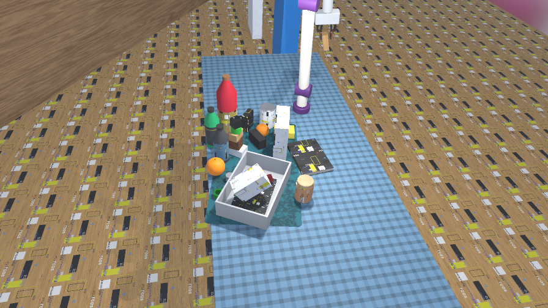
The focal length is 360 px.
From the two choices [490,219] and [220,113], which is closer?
[220,113]

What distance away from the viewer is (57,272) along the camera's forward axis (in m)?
2.044

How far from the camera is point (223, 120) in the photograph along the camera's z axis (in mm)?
1596

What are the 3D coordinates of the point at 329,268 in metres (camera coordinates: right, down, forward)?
(0.187, 0.383, 1.203)

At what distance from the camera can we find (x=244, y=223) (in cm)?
132.0

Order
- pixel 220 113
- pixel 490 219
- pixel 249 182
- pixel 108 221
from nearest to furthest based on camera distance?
pixel 249 182
pixel 220 113
pixel 108 221
pixel 490 219

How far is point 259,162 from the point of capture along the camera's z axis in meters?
1.522

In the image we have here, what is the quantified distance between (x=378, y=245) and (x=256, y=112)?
2.970ft

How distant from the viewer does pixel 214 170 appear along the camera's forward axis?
145.0 centimetres

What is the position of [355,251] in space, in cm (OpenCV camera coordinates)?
(28.2, 34.0, 125.7)

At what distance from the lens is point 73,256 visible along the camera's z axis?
212.5 cm

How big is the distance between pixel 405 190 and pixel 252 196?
5.480 ft

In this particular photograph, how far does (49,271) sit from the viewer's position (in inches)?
80.70

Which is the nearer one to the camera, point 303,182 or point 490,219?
point 303,182

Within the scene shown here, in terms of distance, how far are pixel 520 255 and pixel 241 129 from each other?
2.001 metres

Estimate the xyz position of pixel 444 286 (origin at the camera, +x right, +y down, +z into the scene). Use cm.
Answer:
(55.5, 43.1, 117.5)

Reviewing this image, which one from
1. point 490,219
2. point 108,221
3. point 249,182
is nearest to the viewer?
point 249,182

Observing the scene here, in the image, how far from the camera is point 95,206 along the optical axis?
7.883ft

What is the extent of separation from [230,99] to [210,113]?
103mm

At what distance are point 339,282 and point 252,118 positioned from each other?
0.874 meters

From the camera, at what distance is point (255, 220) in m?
1.289

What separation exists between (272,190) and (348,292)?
47.7cm

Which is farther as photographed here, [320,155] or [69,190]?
[69,190]
